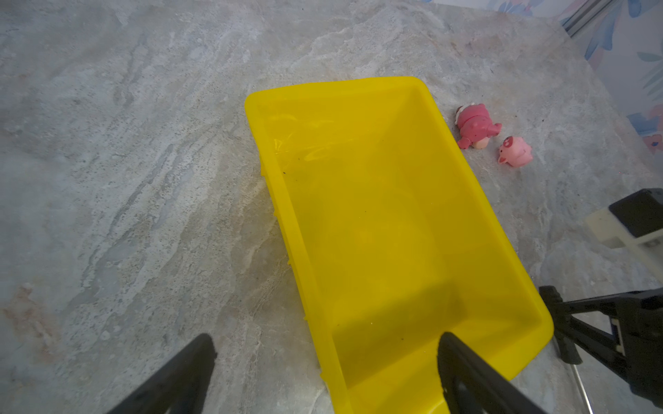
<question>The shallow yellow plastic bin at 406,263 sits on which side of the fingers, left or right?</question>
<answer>Confirmed: right.</answer>
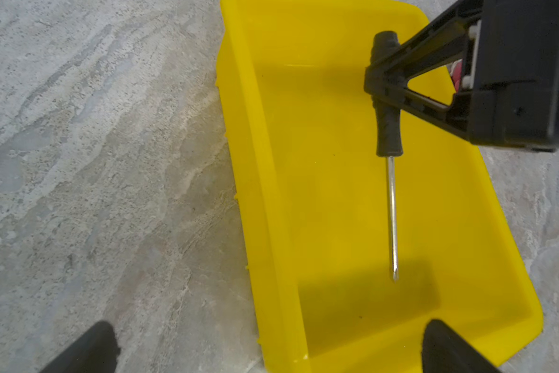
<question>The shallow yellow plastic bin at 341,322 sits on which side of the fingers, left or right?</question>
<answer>Confirmed: right.</answer>
